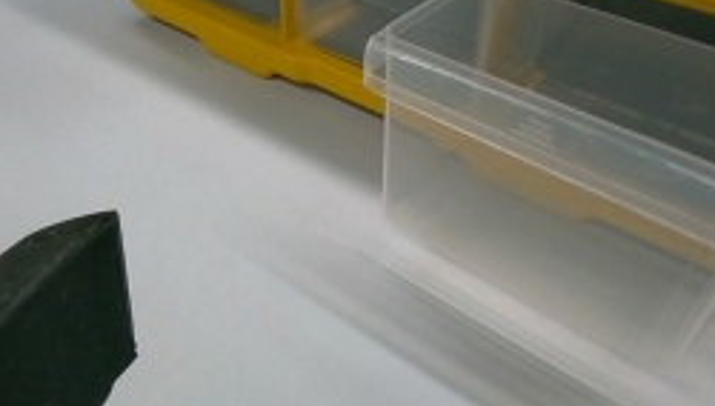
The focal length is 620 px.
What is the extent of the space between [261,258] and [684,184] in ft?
0.541

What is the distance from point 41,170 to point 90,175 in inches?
0.98

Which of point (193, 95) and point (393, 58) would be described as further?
point (193, 95)

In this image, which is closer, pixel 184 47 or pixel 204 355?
pixel 204 355

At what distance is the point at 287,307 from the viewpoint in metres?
0.239

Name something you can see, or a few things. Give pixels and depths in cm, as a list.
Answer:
- drawer [584,164]: 15.5 cm

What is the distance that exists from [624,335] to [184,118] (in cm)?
23.7

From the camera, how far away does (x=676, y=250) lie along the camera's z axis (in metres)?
0.172

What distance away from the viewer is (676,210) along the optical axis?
0.479 feet

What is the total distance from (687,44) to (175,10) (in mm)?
291

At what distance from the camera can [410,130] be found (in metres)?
0.204

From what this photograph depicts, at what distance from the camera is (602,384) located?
8.46 inches

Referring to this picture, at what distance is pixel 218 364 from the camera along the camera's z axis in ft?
0.725

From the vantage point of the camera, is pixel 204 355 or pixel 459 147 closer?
pixel 459 147

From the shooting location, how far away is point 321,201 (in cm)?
28.4

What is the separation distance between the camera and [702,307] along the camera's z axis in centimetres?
17.7

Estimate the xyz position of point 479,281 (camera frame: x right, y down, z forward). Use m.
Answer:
(0.049, 0.032, 0.250)

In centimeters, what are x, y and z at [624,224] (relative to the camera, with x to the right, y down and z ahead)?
(7.7, 0.6, 17.6)
